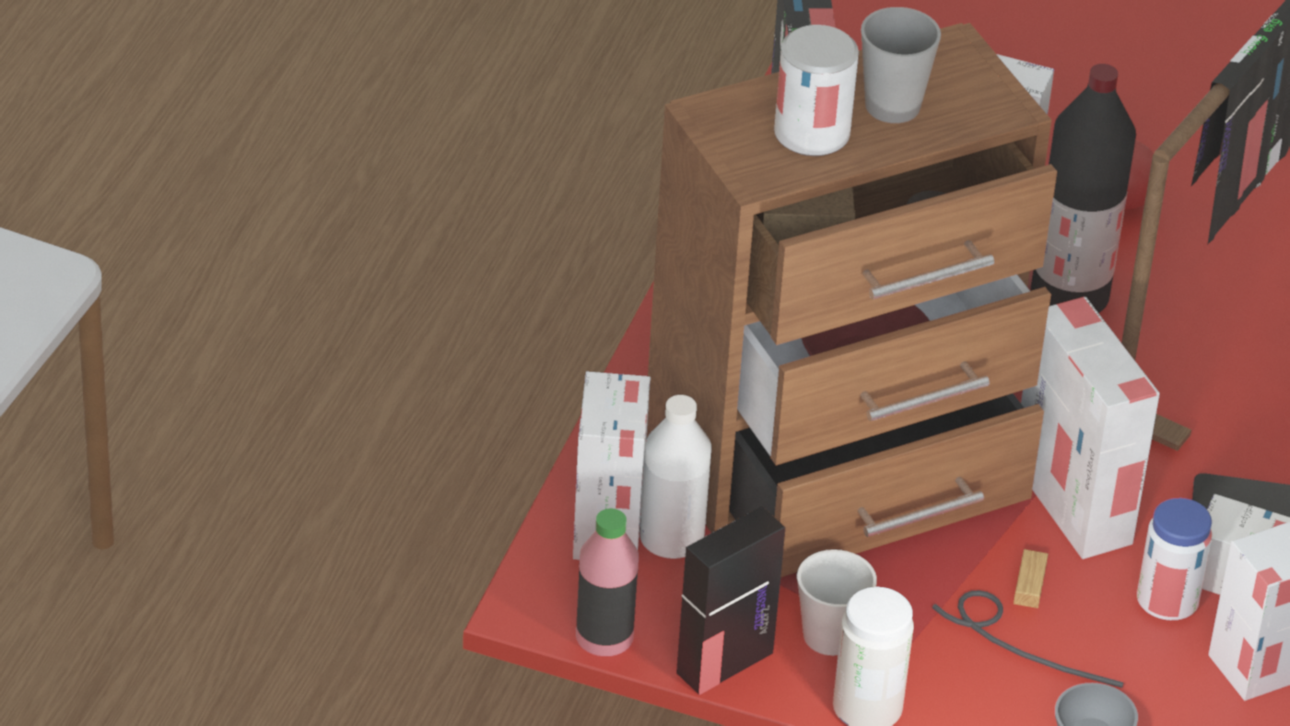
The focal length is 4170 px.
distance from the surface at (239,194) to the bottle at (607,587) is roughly 1.9 m
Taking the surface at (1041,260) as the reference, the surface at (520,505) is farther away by 1.2 m.
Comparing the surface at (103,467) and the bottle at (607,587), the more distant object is the surface at (103,467).
